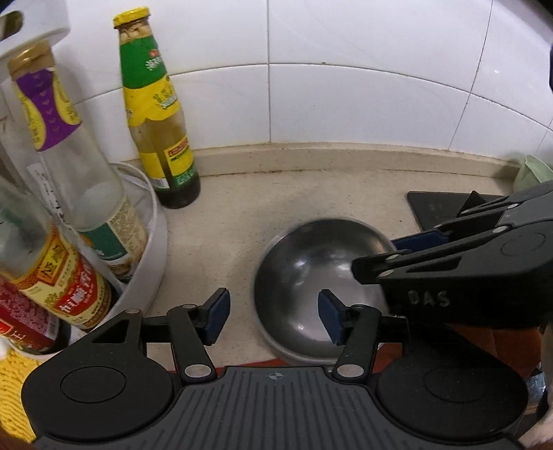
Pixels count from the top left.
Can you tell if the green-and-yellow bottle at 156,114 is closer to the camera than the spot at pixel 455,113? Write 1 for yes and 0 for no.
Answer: 1
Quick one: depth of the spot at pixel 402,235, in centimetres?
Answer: 31 centimetres
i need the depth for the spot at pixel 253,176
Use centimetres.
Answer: 38 centimetres
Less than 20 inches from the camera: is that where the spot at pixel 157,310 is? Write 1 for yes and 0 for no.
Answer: 1
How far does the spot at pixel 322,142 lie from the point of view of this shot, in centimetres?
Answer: 37 centimetres
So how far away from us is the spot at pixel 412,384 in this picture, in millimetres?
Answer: 50 millimetres
